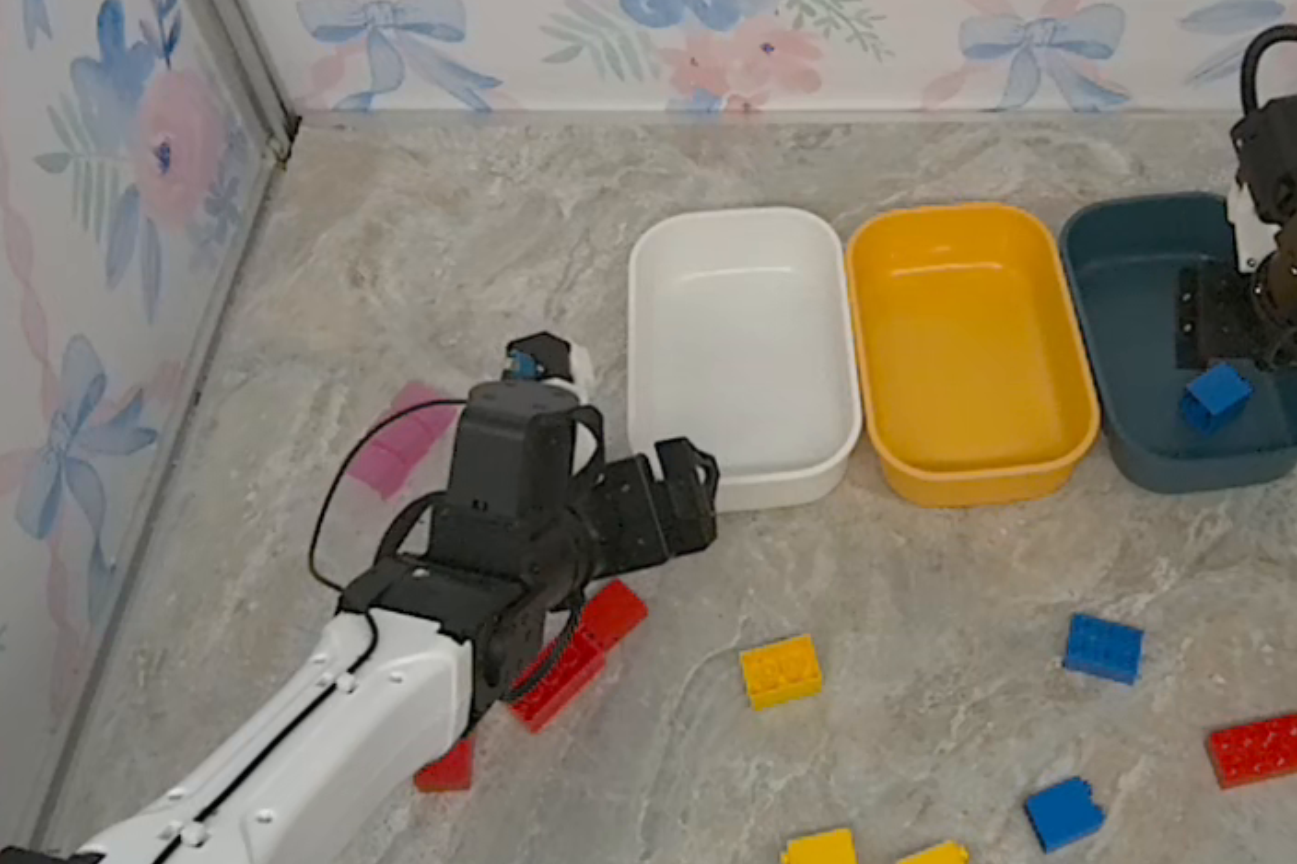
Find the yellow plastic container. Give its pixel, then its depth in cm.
(969, 338), 107.0 cm
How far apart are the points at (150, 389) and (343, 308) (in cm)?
15.4
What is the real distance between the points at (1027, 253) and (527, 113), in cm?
48.4
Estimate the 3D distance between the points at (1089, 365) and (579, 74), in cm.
53.5
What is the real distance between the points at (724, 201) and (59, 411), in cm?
51.7
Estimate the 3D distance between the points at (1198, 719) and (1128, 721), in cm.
4.7
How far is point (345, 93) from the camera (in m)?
1.247
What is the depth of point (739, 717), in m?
0.892
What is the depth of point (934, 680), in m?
0.909
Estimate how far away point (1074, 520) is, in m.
0.987
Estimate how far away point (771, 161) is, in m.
1.207
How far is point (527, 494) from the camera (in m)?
0.688
